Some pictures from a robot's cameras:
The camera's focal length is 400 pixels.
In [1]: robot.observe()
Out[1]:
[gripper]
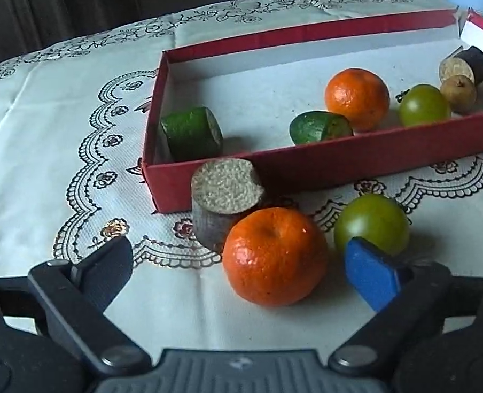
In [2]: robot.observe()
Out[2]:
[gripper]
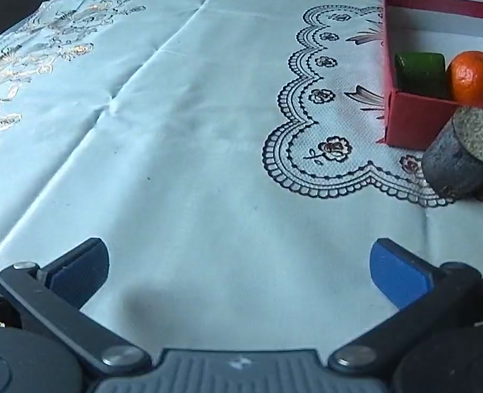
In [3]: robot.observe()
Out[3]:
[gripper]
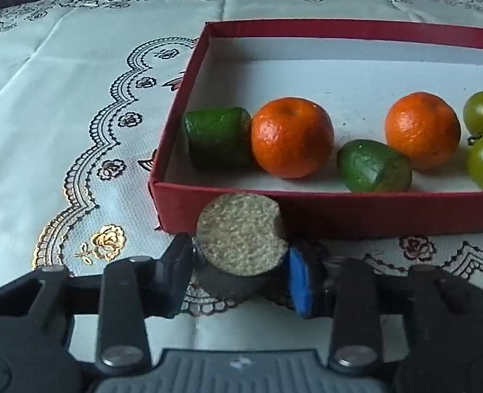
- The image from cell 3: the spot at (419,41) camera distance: 0.286 m
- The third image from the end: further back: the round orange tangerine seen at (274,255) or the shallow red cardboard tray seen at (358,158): the shallow red cardboard tray
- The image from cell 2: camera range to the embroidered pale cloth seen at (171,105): 0.255 m
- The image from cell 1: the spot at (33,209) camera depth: 0.245 m
